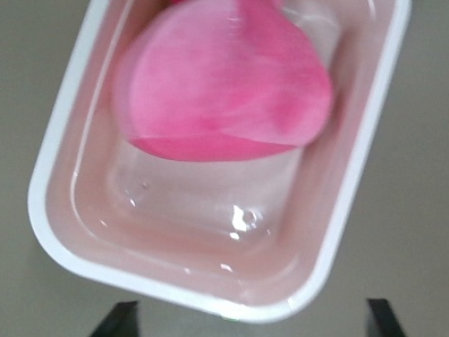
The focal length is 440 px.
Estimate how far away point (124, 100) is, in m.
0.338
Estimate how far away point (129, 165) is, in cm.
43.2
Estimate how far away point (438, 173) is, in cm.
50.3
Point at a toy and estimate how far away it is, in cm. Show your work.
Location: (223, 89)
Endpoints: (124, 56), (326, 70)
Size in the image = √((326 - 124)² + (70 - 56)²) = 202 px
Real size ≈ 16.8 cm
Depth = focal length · real size / size in the image = 440 · 16.8 / 202 = 36.6 cm
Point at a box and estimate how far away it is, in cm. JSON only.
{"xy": [198, 294], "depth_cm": 32.7}
